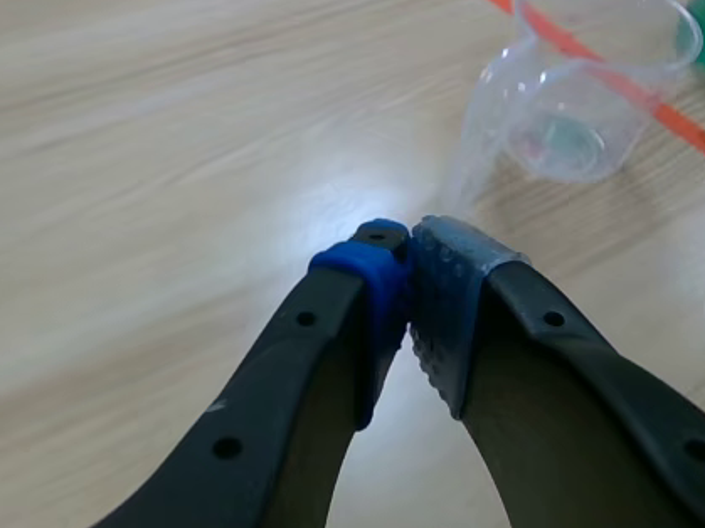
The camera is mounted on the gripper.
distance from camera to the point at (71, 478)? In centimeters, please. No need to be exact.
That's 25 centimeters.

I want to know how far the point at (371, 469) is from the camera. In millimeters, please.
Close to 259 millimeters.

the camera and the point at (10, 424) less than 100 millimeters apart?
No

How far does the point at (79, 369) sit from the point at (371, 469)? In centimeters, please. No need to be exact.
Looks like 13 centimeters.

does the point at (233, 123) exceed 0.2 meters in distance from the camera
Yes

